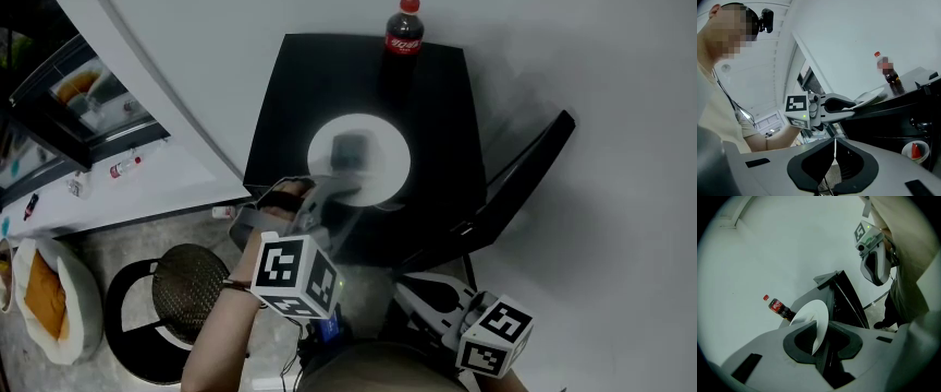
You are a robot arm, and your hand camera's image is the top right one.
- the surface at (840, 142) camera depth: 3.4 inches
- farther target (the surface at (866, 91), the surface at (772, 104)): the surface at (772, 104)
- farther-by the surface at (774, 104) vs the surface at (894, 87): 150.4 inches
- point-to-point distance the surface at (866, 91)–the surface at (813, 35): 34.0 inches
